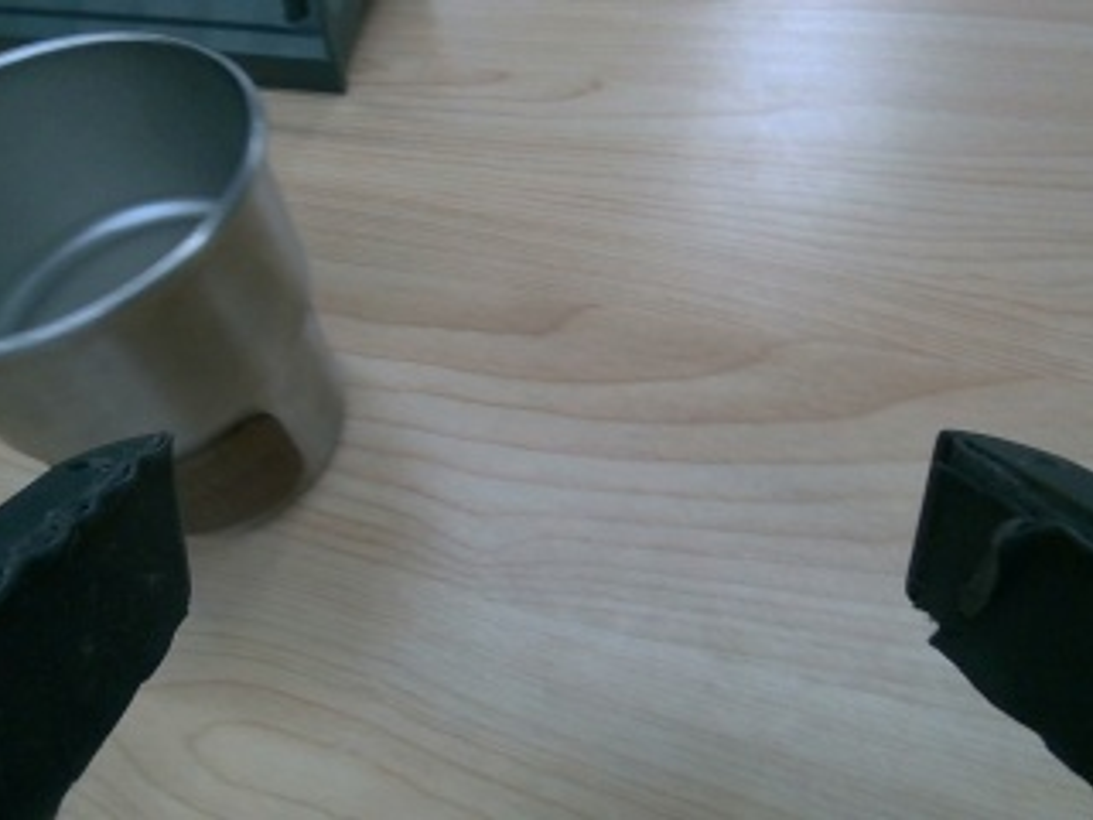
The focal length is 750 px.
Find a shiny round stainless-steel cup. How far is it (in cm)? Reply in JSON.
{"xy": [49, 254], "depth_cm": 16.7}
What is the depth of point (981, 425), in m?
0.174
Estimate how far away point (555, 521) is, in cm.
17.2
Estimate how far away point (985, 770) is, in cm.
13.7
